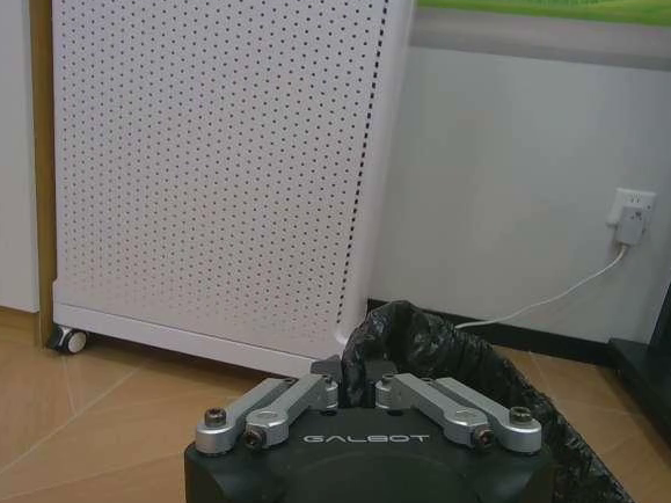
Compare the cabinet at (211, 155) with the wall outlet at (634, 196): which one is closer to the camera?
cabinet

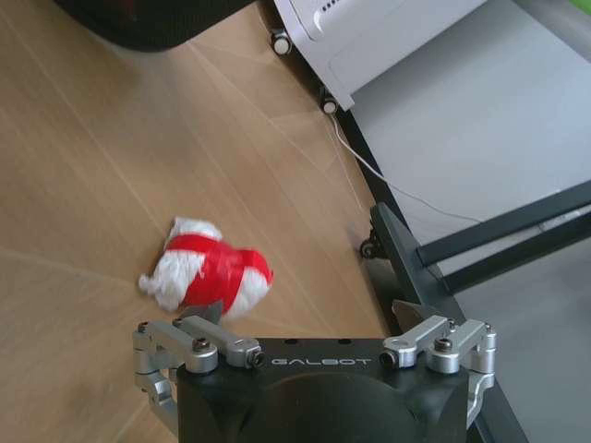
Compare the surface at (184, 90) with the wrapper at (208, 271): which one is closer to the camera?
wrapper at (208, 271)

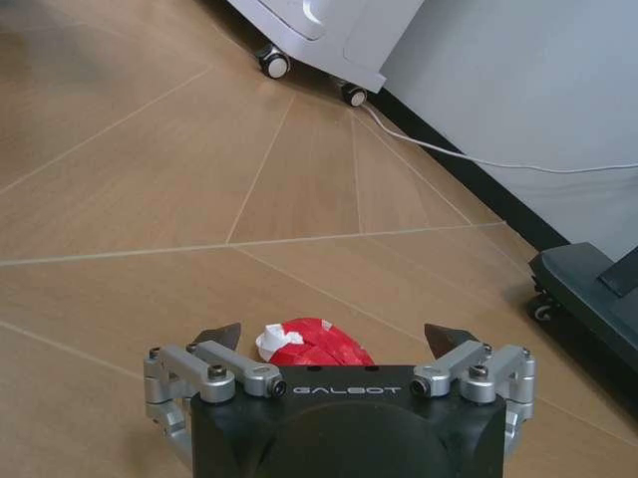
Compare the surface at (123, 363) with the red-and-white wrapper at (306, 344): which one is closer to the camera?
surface at (123, 363)

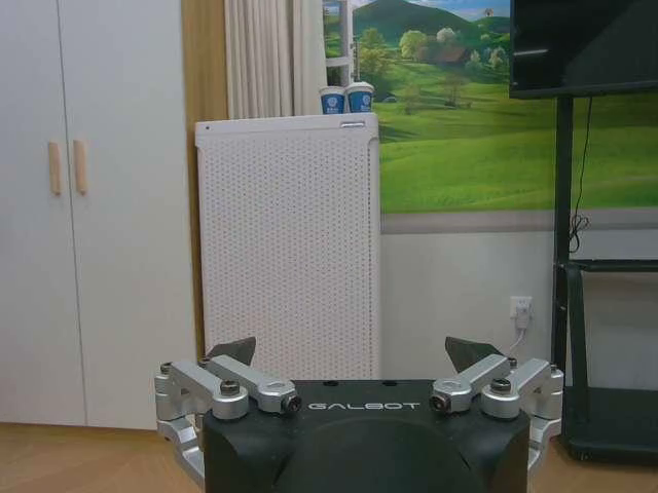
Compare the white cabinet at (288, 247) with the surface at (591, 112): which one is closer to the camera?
white cabinet at (288, 247)

